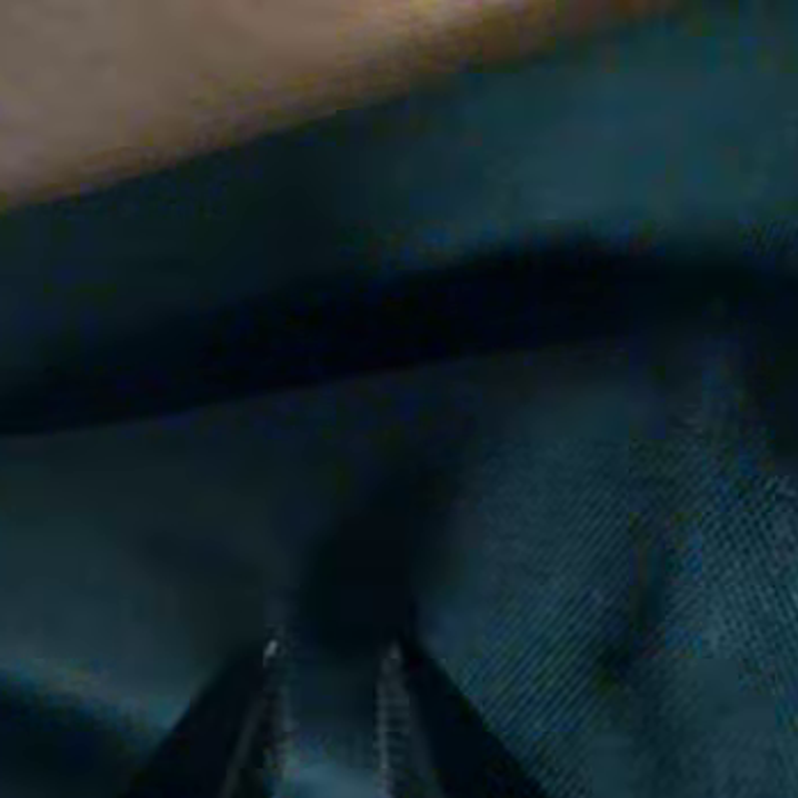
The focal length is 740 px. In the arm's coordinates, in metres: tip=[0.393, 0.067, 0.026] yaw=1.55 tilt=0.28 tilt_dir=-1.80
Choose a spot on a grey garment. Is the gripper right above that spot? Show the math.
Grey garment: pixel (739, 625)
Going straight down, the gripper lands at: (362, 599)
Gap right in the image: about 0.052 m
Gap up in the image: about 0.003 m
Image right, in the arm's axes = (cos(yaw), sin(yaw)) = (cos(1.55), sin(1.55)) = (0.021, 1.000)
Image up, in the arm's axes = (-sin(yaw), cos(yaw)) = (-1.000, 0.021)
Move = gap right * image right + gap up * image up = 0.052 * (0.021, 1.000) + 0.003 * (-1.000, 0.021) = (-0.002, 0.052) m
Target = tip + move = (0.393, 0.067) + (-0.002, 0.052) = (0.391, 0.119) m
Length of the move = sqrt((-0.002)^2 + 0.052^2) = 0.052 m
Lined up (within 0.02 m)? 0.052 >= 0.02, so no
